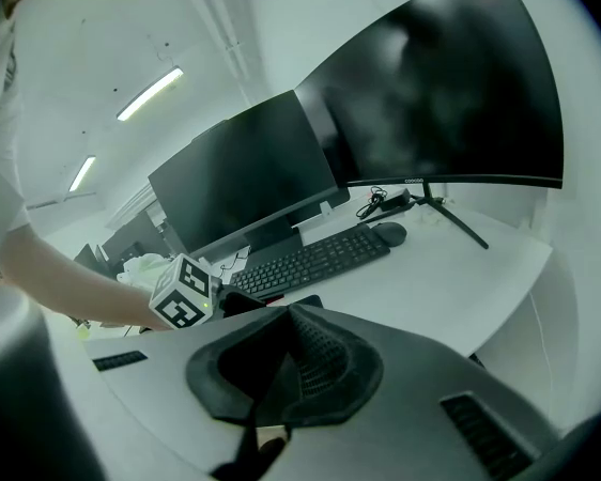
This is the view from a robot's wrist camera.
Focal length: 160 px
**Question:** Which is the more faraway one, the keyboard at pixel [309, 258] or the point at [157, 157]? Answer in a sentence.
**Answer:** Between the point at [157, 157] and the keyboard at pixel [309, 258], the one that lies farther from the camera is the point at [157, 157].

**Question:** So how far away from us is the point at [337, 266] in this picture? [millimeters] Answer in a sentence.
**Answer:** Along the camera's viewing axis, the point at [337, 266] is 346 millimeters out.

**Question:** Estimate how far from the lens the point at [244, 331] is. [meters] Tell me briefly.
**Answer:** The point at [244, 331] sits 0.068 meters from the camera.

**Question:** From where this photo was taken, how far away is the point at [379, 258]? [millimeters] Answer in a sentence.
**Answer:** In this image, the depth of the point at [379, 258] is roughly 328 millimeters.

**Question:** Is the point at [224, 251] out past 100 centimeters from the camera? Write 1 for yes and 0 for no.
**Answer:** 0

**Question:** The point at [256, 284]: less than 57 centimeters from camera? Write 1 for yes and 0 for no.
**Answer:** 1

